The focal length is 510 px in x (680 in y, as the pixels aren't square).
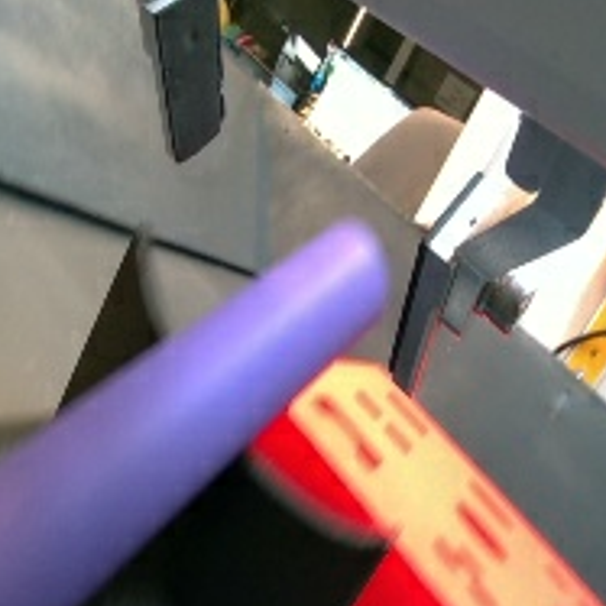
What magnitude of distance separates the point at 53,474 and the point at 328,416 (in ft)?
0.56

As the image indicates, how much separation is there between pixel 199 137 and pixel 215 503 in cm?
8.9

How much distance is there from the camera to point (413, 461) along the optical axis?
0.31 meters

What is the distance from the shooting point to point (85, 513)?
4.24 inches

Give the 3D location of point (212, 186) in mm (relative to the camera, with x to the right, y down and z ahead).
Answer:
(-98, -94, 541)

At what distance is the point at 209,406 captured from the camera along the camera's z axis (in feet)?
0.43

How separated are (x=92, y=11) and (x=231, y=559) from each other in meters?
0.38

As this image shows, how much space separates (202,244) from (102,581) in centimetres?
41.1

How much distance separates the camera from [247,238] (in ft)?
1.96

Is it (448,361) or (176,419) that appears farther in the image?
(448,361)

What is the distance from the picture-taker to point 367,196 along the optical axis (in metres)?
0.62

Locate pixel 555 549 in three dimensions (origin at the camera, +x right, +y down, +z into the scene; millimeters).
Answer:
(242, 178, 492)

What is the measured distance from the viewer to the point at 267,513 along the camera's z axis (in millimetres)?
152

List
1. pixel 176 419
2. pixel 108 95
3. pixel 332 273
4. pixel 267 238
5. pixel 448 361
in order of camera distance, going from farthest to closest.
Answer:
pixel 267 238 > pixel 448 361 > pixel 108 95 > pixel 332 273 > pixel 176 419

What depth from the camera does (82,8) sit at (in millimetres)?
399

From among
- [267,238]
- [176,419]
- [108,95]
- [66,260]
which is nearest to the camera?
[176,419]

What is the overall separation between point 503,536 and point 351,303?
22.2cm

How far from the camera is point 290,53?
3.77 meters

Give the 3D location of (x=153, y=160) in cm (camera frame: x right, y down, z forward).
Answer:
(-13.6, -9.7, 45.5)

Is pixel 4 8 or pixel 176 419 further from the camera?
pixel 4 8

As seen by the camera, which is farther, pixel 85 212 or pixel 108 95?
pixel 108 95

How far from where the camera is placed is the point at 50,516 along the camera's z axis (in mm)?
103

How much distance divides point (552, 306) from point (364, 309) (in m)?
0.52
